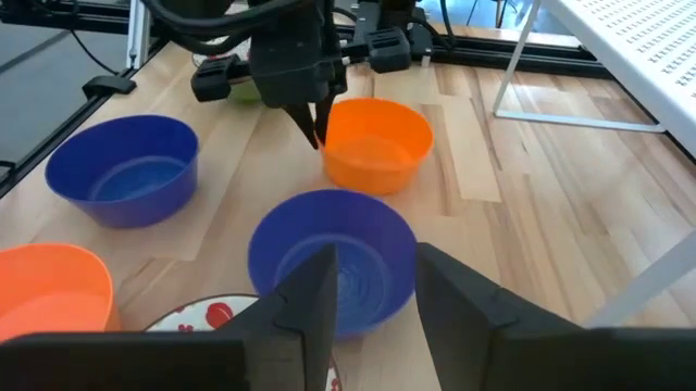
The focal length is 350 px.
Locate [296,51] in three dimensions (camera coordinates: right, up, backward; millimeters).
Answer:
(-32, 94, -226)

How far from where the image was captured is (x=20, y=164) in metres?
0.35

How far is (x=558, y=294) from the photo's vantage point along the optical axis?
0.28 metres

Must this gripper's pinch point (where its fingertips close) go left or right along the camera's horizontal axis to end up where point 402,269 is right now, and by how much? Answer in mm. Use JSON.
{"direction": "right", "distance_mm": 32}

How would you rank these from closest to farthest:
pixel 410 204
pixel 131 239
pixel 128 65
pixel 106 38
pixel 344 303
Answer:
pixel 344 303 → pixel 131 239 → pixel 410 204 → pixel 128 65 → pixel 106 38

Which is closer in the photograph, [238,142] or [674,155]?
[238,142]

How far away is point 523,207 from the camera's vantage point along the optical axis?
34.9 cm

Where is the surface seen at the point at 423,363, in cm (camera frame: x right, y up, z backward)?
(5.2, -11.2, -24.1)

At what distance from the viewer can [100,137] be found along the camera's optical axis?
1.080 feet

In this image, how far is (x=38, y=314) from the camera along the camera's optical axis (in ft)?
0.80

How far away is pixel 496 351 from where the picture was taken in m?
0.06

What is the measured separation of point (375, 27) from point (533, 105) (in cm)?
26.9

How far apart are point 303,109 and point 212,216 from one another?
126mm

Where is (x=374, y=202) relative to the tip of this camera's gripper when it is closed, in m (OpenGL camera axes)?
(0.012, 0.016, -0.173)

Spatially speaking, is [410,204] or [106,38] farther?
[106,38]

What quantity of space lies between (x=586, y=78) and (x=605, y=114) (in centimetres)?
10.9

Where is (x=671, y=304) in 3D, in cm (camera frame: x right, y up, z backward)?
(26.2, -8.5, -28.4)

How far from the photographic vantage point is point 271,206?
331mm

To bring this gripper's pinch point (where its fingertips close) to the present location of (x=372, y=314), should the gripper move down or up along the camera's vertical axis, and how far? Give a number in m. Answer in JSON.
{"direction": "down", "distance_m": 0.067}

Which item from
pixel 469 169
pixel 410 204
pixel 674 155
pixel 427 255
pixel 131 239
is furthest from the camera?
pixel 674 155

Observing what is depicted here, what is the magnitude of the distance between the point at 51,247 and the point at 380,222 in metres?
0.23

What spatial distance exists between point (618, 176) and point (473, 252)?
22.4 centimetres

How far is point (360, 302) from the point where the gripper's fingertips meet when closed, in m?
0.17

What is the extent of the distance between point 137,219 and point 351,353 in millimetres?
204

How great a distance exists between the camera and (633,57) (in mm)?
241

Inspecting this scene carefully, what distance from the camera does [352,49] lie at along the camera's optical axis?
29.0cm

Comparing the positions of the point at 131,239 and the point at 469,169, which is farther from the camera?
the point at 469,169
